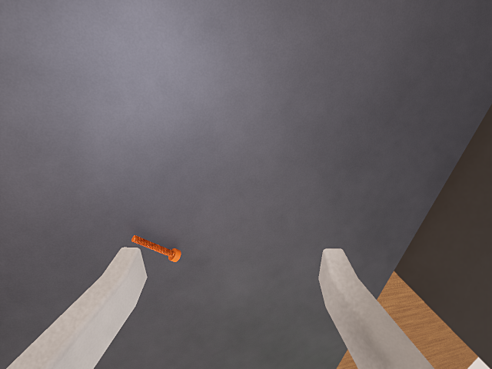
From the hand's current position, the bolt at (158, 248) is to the left.
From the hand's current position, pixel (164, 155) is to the left.
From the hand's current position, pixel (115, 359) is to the left.
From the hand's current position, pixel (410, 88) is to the right.
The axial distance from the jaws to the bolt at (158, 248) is 24 mm.
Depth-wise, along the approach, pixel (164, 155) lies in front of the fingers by 31 mm.
